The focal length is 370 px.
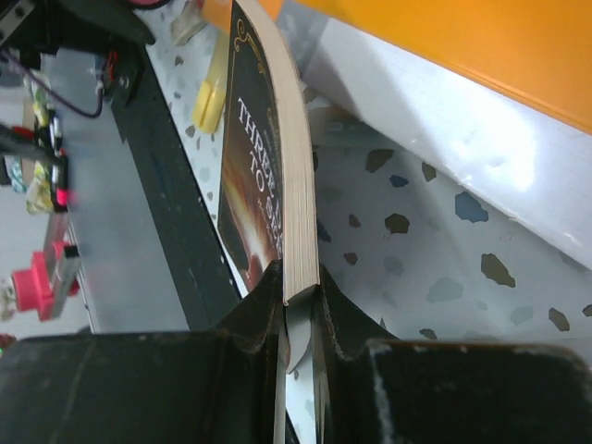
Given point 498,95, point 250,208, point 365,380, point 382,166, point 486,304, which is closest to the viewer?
point 365,380

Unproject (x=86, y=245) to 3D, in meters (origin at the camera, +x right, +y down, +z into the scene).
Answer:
(-0.420, 0.035, 0.699)

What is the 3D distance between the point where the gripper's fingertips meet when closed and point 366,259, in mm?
88

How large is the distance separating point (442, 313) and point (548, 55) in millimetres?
127

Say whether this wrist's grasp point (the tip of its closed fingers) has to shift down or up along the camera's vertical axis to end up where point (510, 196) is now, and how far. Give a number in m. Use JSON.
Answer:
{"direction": "up", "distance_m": 0.029}

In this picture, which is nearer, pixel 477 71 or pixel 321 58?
pixel 477 71

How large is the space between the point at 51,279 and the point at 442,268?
1.018 meters

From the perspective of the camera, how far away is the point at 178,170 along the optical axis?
0.390 meters

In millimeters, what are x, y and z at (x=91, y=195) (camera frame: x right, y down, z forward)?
(-377, -57, 641)

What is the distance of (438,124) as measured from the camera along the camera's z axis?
15.0cm

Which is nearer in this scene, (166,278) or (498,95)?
(498,95)

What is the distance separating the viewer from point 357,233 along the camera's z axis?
230 millimetres

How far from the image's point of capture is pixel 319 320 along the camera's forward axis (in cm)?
8.7

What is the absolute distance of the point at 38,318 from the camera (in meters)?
1.003

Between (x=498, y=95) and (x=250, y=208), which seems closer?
(x=498, y=95)

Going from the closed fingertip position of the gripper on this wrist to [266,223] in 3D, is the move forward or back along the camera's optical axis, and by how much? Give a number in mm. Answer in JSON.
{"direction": "forward", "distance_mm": 59}

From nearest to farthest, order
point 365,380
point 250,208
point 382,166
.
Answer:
1. point 365,380
2. point 382,166
3. point 250,208

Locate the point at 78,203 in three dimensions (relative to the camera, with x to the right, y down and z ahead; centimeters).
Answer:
(-44.4, -4.8, 71.1)

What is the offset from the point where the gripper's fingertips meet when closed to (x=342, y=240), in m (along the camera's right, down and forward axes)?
(0.027, -0.010, 0.090)

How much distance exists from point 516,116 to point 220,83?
0.239 m

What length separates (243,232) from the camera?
25.8 cm

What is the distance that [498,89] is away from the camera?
0.445 feet

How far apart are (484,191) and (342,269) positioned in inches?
4.74

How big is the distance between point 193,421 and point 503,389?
26 millimetres

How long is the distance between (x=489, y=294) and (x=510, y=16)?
4.71 inches

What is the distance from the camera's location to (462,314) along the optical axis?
0.613 feet

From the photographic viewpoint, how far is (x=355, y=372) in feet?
0.115
